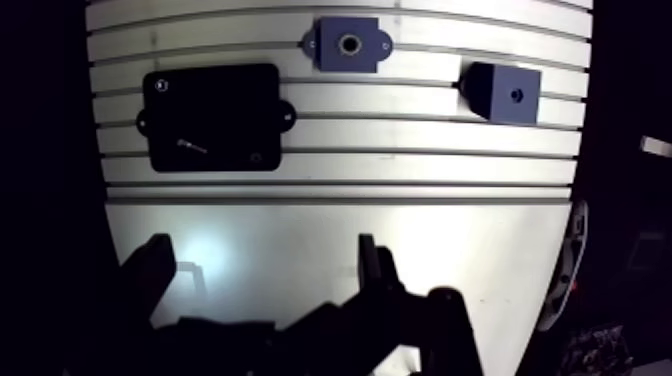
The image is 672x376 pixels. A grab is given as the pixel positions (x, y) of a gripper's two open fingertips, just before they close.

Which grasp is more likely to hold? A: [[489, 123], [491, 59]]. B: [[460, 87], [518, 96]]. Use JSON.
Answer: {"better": "A", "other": "finger_hits_object"}

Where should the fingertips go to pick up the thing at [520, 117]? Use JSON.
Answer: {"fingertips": [[486, 122], [497, 59]]}

